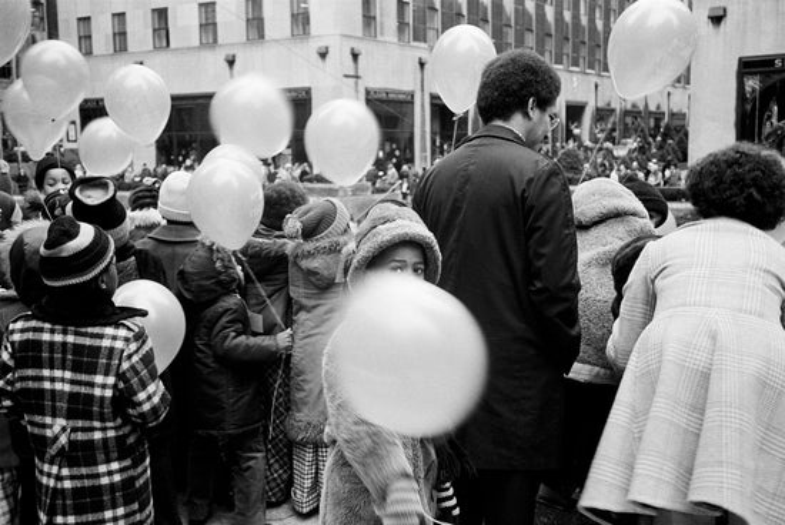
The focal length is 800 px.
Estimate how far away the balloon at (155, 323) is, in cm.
329.9
